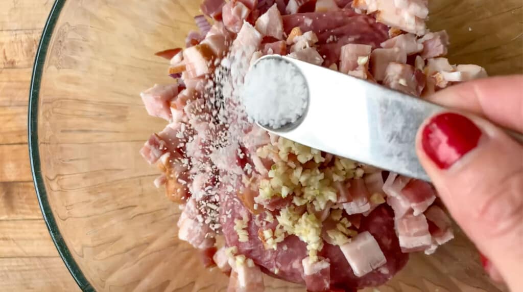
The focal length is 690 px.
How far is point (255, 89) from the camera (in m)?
0.212
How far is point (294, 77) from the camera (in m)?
0.202
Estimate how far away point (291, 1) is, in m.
0.242
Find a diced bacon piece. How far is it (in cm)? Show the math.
Location: (194, 228)
Endpoints: (184, 207), (205, 248)
Size in the image = sqrt((205 - 184)^2 + (248 - 207)^2) = 46 px
True size: about 1.6 cm
Distance from the camera = focal length * true size / size in the image = 690 * 1.6 / 46 = 24.0 cm
